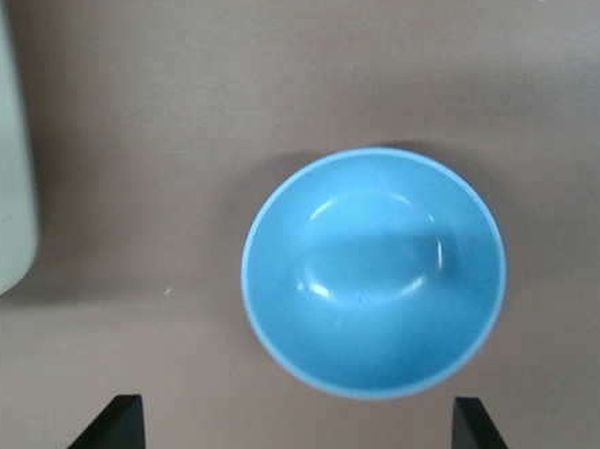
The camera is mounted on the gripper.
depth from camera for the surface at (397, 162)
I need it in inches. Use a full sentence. Measured from the camera, the surface at (397, 162) is 10.8 inches away.
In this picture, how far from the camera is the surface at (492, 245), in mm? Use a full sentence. In camera coordinates, the surface at (492, 245) has a depth of 268 millimetres.
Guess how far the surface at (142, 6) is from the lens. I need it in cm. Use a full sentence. The camera is separated from the surface at (142, 6) by 29.0 centimetres.
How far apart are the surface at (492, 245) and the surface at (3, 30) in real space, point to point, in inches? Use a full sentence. Between the surface at (492, 245) and the surface at (3, 30), the distance is 10.8 inches.
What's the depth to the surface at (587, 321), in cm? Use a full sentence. From where the picture was taken, the surface at (587, 321) is about 31.9 centimetres away.
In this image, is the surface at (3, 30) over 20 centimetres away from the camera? Yes
